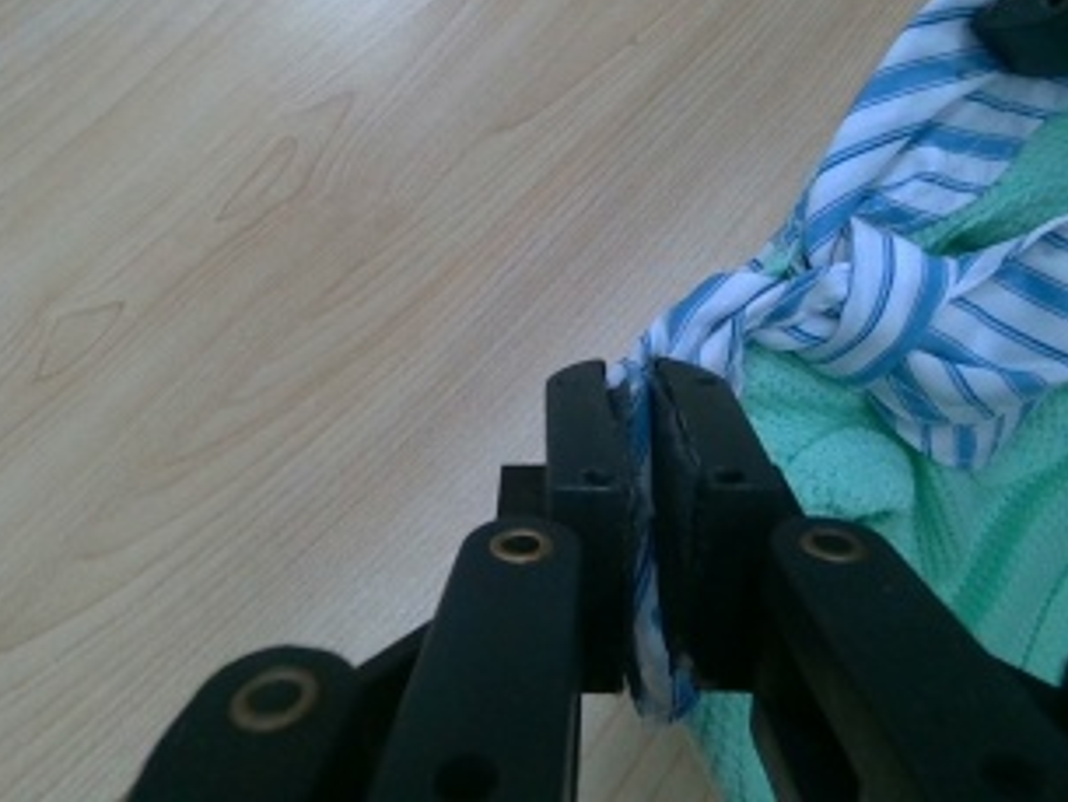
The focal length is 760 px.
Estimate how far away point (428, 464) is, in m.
0.200
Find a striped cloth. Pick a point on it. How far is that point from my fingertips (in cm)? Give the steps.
Where the fingertips would meet: at (618, 425), depth ≈ 11.2 cm
Striped cloth: at (950, 334), depth ≈ 10.0 cm
Forward = object depth - fingertip depth = 10.0 - 11.2 = -1.2 cm
Right of the fingertips ≈ 4.3 cm
Down from the fingertips ≈ -1.3 cm
Straight-line distance = √(forward² + right² + down²) = √((-1.2)² + 4.3² + (-1.3)²) = 4.6 cm
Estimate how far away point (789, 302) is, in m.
0.098
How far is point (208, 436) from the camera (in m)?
0.205
